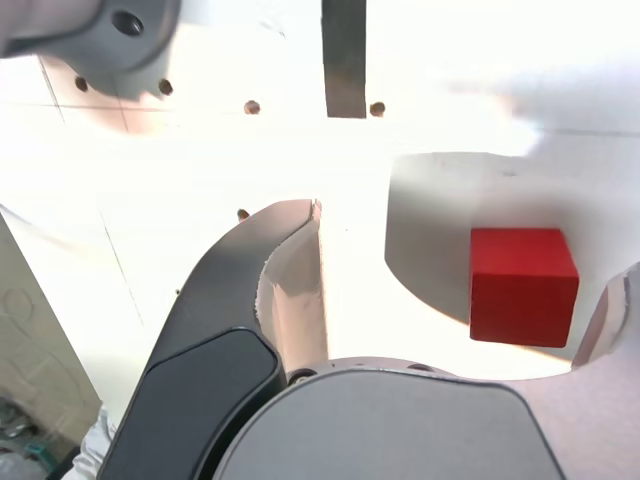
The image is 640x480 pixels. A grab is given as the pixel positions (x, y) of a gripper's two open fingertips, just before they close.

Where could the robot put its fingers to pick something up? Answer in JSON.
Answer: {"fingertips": [[446, 269], [588, 277]]}

